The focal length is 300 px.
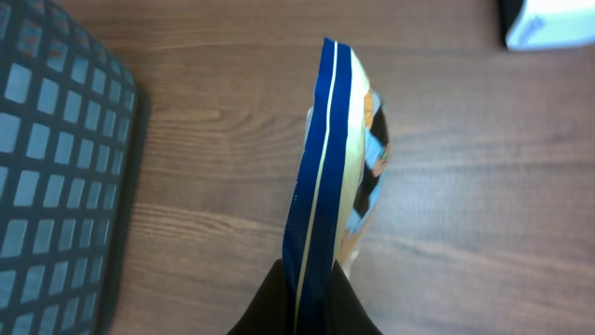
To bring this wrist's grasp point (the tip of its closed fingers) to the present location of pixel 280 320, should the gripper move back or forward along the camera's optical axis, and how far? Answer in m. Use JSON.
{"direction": "back", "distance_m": 0.032}

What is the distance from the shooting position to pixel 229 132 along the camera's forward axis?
359 mm

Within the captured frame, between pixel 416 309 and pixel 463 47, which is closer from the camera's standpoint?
pixel 416 309

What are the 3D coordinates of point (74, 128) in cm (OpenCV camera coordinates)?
(-19.5, -3.4, 26.0)

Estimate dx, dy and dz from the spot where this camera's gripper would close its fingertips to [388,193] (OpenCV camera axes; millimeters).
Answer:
(94, -8, 221)

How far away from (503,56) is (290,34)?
0.238 m

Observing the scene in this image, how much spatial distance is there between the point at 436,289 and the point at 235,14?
0.394 meters

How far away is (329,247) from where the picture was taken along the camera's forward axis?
0.078 m

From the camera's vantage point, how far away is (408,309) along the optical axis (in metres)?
0.294

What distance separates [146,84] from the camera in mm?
391

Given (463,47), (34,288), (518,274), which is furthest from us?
(463,47)

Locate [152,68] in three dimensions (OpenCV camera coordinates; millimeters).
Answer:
(-191, -131, 394)

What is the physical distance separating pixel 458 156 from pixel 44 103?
1.221 ft

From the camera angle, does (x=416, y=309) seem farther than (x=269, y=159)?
No

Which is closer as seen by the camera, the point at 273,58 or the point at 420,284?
the point at 420,284

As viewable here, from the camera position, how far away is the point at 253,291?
322 mm

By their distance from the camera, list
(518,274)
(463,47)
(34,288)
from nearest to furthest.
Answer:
1. (34,288)
2. (518,274)
3. (463,47)

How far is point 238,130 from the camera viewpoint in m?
0.357

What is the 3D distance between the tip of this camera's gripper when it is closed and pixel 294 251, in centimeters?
1.9

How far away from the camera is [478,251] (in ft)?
0.958

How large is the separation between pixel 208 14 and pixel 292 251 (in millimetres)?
402

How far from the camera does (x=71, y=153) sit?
0.257 m

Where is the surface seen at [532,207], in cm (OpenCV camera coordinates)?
(22.7, 3.8, 29.1)

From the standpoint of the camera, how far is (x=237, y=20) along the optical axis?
0.384m

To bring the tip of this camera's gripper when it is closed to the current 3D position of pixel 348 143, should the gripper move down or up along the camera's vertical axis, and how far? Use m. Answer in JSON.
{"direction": "up", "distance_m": 0.041}

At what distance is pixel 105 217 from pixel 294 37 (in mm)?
290

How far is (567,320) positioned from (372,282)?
6.82 inches
